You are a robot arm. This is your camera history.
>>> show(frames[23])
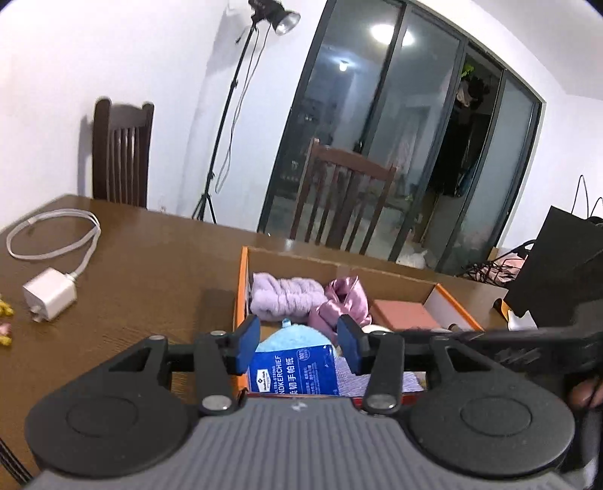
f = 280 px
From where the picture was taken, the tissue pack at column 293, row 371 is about 0.22 m away.
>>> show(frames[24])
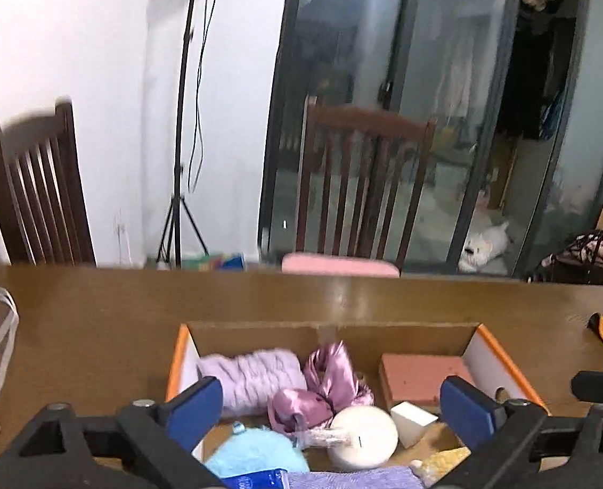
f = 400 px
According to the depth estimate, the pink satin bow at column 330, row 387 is 0.35 m from the camera.
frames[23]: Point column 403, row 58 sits 1.66 m from the camera.
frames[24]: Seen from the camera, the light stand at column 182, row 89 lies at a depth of 1.47 m.
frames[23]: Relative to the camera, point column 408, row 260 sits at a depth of 2.61 m.
